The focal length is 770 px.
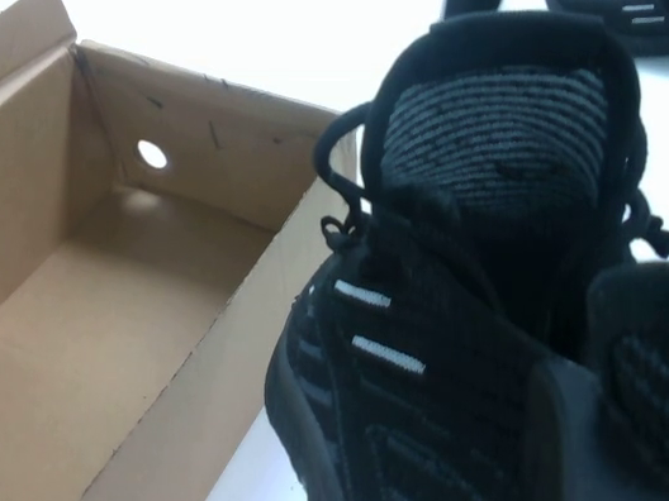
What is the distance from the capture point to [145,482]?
33.9cm

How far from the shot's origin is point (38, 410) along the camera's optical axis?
1.486 feet

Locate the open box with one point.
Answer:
[77, 356]

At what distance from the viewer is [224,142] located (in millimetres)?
504

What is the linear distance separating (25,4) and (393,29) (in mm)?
340

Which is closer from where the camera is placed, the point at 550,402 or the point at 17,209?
the point at 550,402

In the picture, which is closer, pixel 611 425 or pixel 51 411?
pixel 611 425

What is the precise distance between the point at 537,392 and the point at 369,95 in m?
0.582

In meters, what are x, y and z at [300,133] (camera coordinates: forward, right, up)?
(0.467, -0.020, 0.071)

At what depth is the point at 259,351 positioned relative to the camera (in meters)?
0.414

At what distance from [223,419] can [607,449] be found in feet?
1.106

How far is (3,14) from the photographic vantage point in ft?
1.733

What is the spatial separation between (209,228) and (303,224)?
0.159 meters

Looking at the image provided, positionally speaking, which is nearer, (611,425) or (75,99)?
(611,425)

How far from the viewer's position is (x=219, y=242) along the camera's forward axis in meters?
0.537

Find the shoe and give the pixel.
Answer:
(482, 318)

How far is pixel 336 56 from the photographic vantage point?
70.4 centimetres

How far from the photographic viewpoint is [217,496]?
0.426 m

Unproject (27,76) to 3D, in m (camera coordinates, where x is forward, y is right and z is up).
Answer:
(0.487, -0.194, 0.110)
